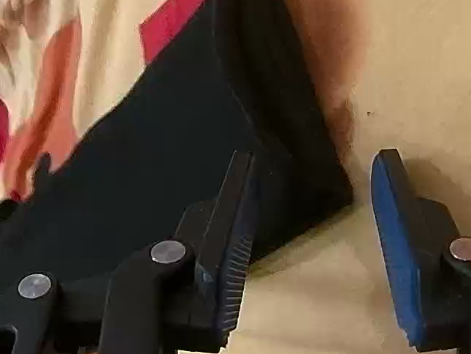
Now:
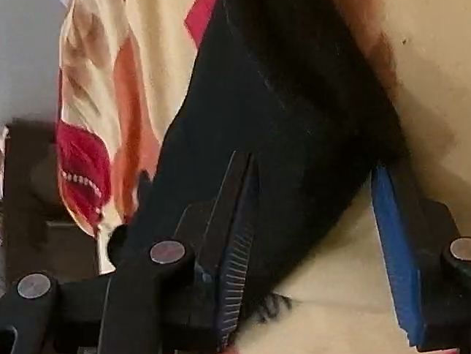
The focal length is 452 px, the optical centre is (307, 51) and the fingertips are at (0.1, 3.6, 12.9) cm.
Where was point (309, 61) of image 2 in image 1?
[276, 106]
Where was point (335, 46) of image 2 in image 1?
[307, 98]
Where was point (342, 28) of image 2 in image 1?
[309, 85]
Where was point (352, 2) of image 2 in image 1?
[324, 65]
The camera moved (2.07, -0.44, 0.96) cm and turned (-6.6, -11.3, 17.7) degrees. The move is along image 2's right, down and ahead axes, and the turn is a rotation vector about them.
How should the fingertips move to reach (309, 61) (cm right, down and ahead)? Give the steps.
Same point in image 1: (276, 106)
Lens distortion: small
Without the rotation = (276, 106) rotated by (6.6, 11.3, -17.7) degrees = (374, 48)
Shift in x = 374 - 309 = 65 px
Pixels from centre = 374 - 307 = 67 px
Depth = (focal length × move right - pixels from centre × move ahead) / shift = (452 × 2.07 - 67 × 0.96) / 65 = (935.64 - 64.32) / 65 = 871.32 / 65 = 13.4 cm
Right of the camera = (x - centre x) × depth / focal length = (309 - 307) × 13.4 / 452 = 0.1 cm
Down from the camera = (y - centre y) × depth / focal length = (61 - 51) × 13.4 / 452 = 0.3 cm
From the fingertips = (right, down, depth) - fingertips = (0.1, 0.3, 13.4) - (0.1, 3.6, 12.9) = (0.0, -3.3, 0.5) cm
Between the fingers? no
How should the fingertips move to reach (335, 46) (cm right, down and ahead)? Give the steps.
Same point in image 1: (307, 98)
Lens distortion: small
Without the rotation = (307, 98) rotated by (6.6, 11.3, -17.7) degrees = (402, 31)
Shift in x = 402 - 335 = 67 px
Pixels from centre = 402 - 307 = 95 px
Depth = (focal length × move right - pixels from centre × move ahead) / shift = (452 × 2.07 - 95 × 0.96) / 67 = (935.64 - 91.2) / 67 = 844.44 / 67 = 12.6 cm
Right of the camera = (x - centre x) × depth / focal length = (335 - 307) × 12.6 / 452 = 0.8 cm
Down from the camera = (y - centre y) × depth / focal length = (46 - 51) × 12.6 / 452 = -0.1 cm
From the fingertips = (right, down, depth) - fingertips = (0.8, -0.1, 12.6) - (0.1, 3.6, 12.9) = (0.7, -3.7, -0.3) cm
Between the fingers? no
